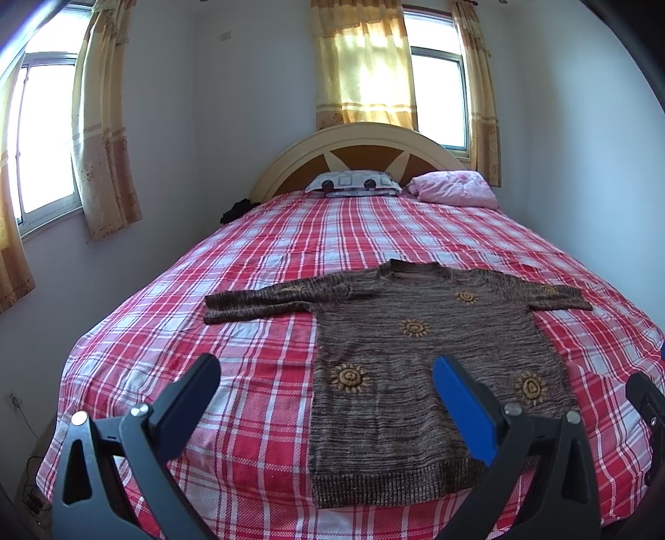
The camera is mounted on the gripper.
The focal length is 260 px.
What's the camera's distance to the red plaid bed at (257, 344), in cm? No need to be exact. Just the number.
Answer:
40
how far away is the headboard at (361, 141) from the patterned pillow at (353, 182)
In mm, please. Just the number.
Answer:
451
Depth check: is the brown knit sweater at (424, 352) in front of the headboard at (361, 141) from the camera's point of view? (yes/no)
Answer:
Yes
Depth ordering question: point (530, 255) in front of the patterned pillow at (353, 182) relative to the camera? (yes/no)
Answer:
Yes
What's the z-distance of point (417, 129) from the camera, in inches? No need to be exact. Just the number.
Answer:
64
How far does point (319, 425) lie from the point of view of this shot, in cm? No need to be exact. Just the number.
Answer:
27
